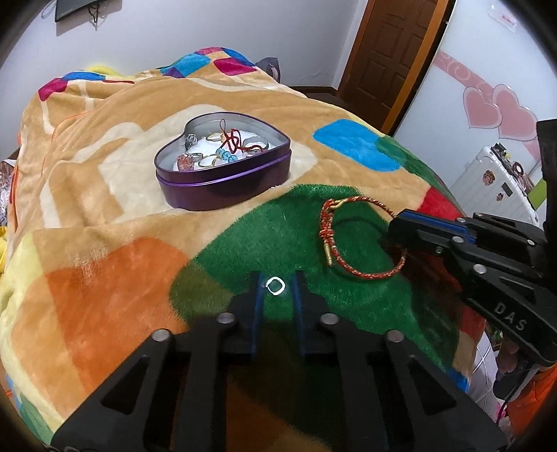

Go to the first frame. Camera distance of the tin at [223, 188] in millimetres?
135mm
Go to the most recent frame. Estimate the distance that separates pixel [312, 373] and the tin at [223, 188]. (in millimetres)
121mm
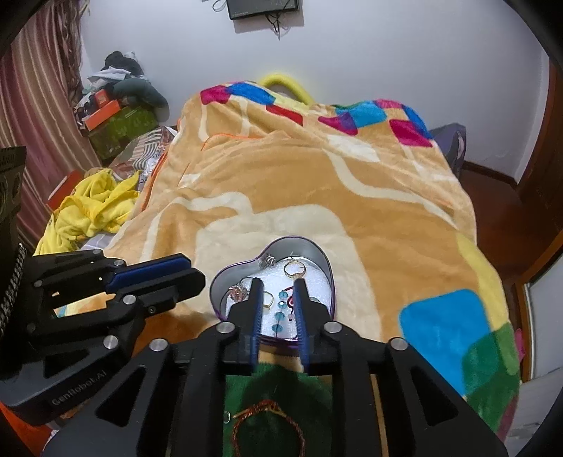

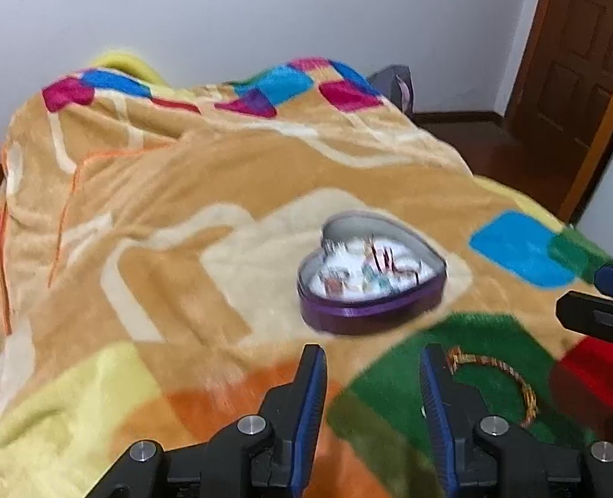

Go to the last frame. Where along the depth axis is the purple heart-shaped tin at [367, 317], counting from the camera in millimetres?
228mm
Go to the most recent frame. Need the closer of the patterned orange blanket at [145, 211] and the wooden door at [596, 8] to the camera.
the patterned orange blanket
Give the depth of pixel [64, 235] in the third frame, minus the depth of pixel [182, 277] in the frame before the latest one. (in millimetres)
283mm
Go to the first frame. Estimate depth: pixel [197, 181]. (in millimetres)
125mm
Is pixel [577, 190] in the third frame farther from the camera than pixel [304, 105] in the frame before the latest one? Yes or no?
yes
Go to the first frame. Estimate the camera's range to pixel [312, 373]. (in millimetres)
88mm
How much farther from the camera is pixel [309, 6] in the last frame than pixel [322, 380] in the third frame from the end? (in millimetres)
1183mm
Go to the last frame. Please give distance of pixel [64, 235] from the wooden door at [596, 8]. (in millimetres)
2150mm
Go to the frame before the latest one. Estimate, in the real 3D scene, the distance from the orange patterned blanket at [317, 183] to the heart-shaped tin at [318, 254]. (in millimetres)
107mm
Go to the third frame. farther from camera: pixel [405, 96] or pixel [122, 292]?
pixel [405, 96]
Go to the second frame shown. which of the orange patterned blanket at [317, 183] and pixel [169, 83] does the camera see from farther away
pixel [169, 83]
